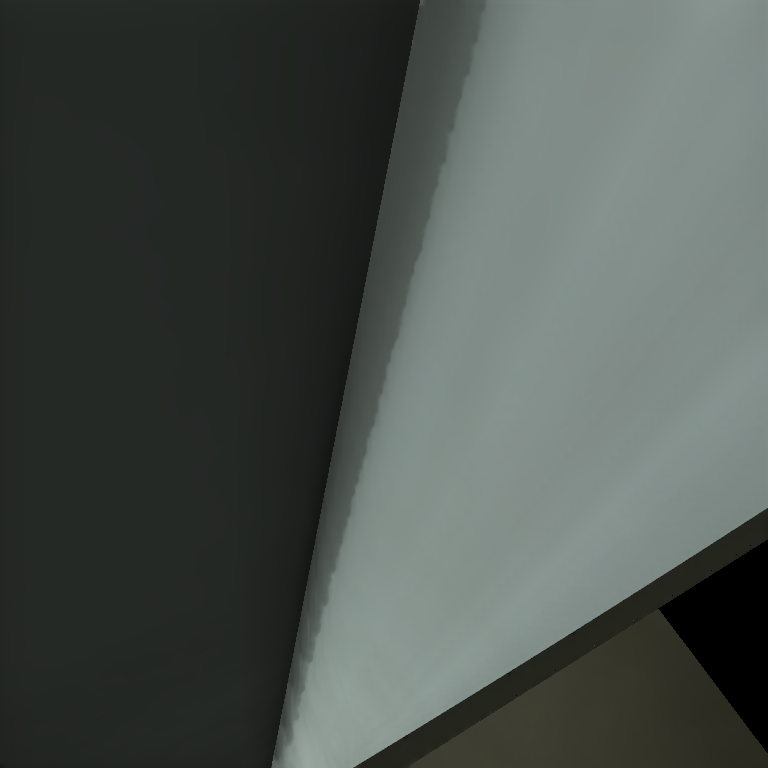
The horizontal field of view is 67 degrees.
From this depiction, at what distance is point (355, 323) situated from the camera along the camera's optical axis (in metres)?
0.166

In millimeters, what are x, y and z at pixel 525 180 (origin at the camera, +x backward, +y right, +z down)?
(-93, 23, -33)

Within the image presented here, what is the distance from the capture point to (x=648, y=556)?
91 millimetres

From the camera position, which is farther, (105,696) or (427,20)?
(105,696)

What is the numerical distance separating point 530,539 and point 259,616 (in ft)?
0.822

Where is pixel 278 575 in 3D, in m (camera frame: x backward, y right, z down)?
(-0.291, -0.053, 0.097)

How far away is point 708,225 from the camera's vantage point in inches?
2.70

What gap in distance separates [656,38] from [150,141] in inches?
3.15

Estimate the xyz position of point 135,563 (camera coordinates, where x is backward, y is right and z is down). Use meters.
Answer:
(-0.212, -0.091, 0.066)

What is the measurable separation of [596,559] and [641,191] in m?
0.062

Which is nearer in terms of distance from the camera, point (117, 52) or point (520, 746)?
point (117, 52)

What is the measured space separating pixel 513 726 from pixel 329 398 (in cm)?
168.4

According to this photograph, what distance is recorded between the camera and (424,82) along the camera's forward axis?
0.360 ft

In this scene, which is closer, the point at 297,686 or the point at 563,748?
the point at 297,686

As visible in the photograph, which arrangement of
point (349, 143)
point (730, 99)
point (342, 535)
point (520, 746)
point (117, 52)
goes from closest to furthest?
point (730, 99)
point (117, 52)
point (349, 143)
point (342, 535)
point (520, 746)

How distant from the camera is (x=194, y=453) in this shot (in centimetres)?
17.7

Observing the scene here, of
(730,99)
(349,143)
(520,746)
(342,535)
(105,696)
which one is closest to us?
(730,99)

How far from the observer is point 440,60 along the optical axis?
0.104 meters

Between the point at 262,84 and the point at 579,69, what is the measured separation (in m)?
0.055

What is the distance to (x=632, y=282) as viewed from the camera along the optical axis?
0.080 metres

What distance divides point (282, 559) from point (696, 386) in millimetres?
236

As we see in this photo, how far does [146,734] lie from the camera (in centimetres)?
40.4

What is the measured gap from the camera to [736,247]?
6.6cm
